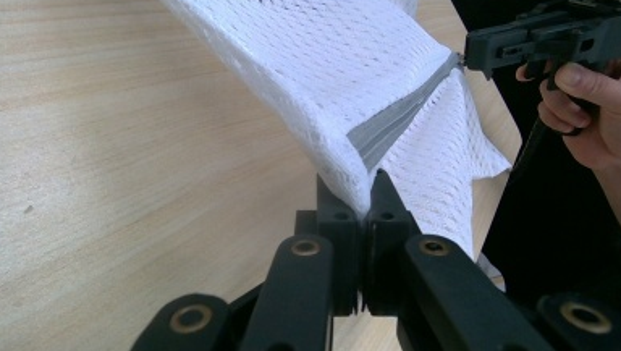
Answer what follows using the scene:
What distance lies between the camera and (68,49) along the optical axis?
0.12 meters

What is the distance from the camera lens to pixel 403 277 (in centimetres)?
7.4

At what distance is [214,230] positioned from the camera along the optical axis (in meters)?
0.14

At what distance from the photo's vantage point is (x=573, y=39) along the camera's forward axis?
225 mm

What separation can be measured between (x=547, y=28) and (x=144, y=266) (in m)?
0.29

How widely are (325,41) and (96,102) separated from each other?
129 mm

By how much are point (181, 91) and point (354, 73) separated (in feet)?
0.34

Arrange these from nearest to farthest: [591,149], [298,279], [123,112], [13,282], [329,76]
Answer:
1. [298,279]
2. [13,282]
3. [123,112]
4. [329,76]
5. [591,149]

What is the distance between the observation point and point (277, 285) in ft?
0.20

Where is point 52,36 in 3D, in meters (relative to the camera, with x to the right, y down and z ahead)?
(-0.088, -0.047, 0.119)

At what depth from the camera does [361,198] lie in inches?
3.60

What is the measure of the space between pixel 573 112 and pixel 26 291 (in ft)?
1.16

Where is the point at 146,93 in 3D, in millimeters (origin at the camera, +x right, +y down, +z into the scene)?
(-64, -32, 136)

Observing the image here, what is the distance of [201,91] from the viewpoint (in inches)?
6.08

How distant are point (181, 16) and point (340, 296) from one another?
0.349ft

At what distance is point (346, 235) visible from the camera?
0.266 feet

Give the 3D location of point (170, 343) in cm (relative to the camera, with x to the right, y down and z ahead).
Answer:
(-2.0, 2.4, 5.1)

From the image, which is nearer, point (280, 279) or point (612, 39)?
point (280, 279)

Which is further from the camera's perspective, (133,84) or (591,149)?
(591,149)

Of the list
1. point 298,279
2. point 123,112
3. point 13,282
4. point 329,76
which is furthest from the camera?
point 329,76

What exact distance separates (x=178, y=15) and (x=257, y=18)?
0.06 m

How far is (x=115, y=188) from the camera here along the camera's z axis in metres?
0.12
